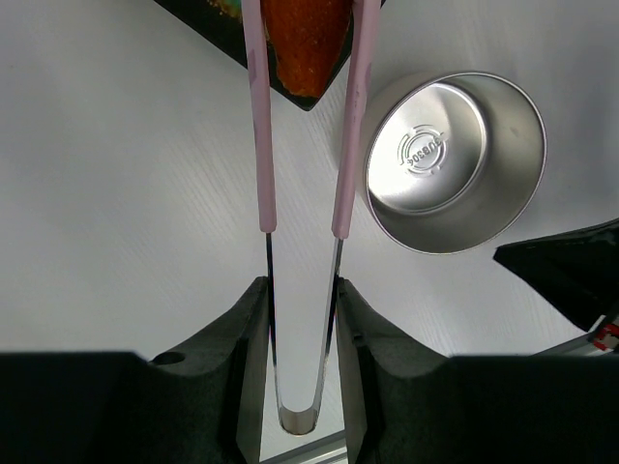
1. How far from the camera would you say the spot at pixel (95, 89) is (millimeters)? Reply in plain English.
It's 252 mm away.
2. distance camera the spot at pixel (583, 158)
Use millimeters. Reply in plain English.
It's 302 mm away.
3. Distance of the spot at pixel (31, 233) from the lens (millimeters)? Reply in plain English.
Its depth is about 290 mm.
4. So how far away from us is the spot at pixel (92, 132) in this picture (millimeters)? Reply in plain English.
That's 264 mm.
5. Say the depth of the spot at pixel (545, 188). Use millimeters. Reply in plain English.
Estimated at 311 mm.
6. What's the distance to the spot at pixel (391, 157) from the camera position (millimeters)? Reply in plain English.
It's about 289 mm away.
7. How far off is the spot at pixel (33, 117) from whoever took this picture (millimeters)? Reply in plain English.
Close to 256 mm.
